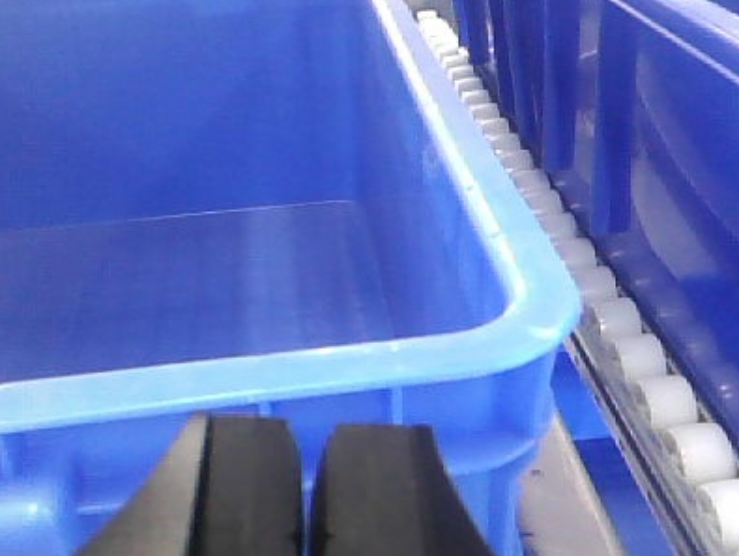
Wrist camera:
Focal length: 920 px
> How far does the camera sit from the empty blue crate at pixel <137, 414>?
6.8in
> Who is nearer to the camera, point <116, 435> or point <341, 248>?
point <116, 435>
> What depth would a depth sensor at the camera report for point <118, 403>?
6.8in
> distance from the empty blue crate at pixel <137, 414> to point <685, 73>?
11.9in
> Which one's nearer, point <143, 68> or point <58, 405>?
point <58, 405>
